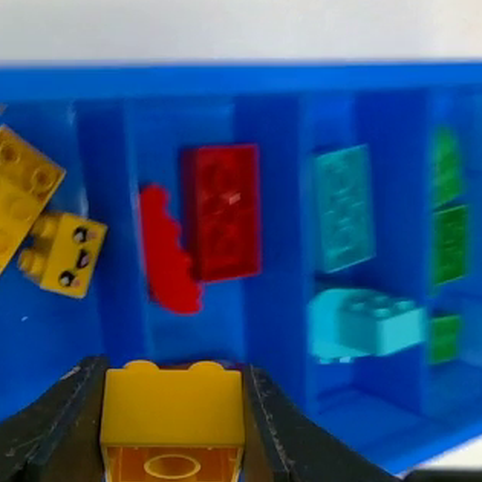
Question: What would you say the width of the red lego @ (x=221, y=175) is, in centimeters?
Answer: That'd be about 3.6 cm.

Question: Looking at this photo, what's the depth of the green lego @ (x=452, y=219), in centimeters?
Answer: Looks like 37.2 cm.

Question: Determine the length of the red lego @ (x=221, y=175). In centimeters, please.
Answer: It's 6.3 cm long.

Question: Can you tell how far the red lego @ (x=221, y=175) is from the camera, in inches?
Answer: Close to 11.2 in.

